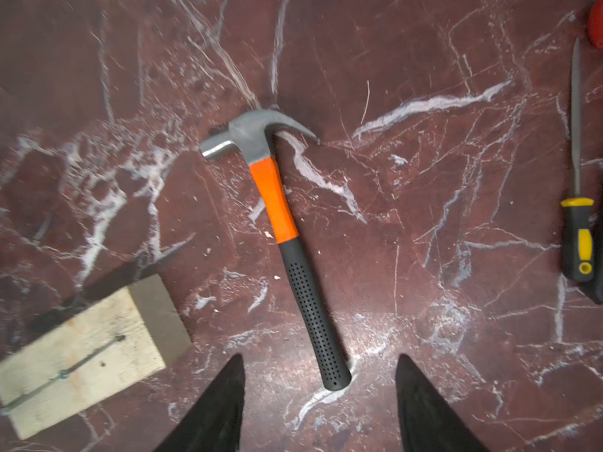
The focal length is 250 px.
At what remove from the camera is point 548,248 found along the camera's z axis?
0.198 metres

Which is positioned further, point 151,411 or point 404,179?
point 151,411

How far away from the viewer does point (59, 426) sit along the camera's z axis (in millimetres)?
333

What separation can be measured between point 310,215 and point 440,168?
0.396 feet

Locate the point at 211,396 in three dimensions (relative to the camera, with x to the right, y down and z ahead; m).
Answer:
(-0.026, 0.046, 0.076)

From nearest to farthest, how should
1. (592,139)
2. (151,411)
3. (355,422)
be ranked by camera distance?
(592,139) → (355,422) → (151,411)

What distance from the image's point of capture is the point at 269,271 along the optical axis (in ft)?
0.837

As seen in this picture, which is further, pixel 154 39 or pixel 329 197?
pixel 154 39

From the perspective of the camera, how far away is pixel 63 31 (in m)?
0.279

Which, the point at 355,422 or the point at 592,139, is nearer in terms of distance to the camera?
the point at 592,139

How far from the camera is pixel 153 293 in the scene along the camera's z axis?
264 millimetres

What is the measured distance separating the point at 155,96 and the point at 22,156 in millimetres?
179

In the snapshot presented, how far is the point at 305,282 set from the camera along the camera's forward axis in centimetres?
22.9

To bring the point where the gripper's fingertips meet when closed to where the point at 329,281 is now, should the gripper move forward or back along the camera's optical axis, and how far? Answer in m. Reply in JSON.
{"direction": "forward", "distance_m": 0.147}

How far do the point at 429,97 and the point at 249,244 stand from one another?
0.205 meters

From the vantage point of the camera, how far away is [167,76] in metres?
0.258

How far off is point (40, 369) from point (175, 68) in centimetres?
31.2

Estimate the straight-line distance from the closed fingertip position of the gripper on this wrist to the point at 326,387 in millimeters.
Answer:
169

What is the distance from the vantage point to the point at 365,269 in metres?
0.234

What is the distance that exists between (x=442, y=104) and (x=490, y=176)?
70mm

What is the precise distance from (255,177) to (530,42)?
246 mm

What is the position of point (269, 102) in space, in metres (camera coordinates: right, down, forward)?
(-0.029, -0.108, 0.239)

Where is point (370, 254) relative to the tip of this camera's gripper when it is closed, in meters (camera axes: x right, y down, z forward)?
(0.057, -0.025, 0.136)

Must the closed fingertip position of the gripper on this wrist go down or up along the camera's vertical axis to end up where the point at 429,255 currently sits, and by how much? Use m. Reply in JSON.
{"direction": "up", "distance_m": 0.025}

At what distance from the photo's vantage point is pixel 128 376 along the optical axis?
0.252 m

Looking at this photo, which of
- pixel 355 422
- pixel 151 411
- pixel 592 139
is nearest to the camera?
pixel 592 139

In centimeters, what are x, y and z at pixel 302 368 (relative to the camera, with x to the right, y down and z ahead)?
(0.2, 13.3, 25.7)
